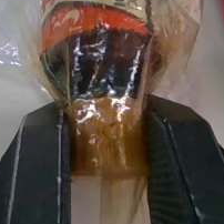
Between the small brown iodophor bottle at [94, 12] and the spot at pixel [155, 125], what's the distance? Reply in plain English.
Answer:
30 millimeters
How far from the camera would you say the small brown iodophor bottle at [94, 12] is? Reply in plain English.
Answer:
It's roughly 98 millimeters from the lens.
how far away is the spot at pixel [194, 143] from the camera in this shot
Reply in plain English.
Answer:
I'd say 78 millimeters.
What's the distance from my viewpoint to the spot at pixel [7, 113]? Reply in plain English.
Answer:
Somewhere near 110 millimeters.
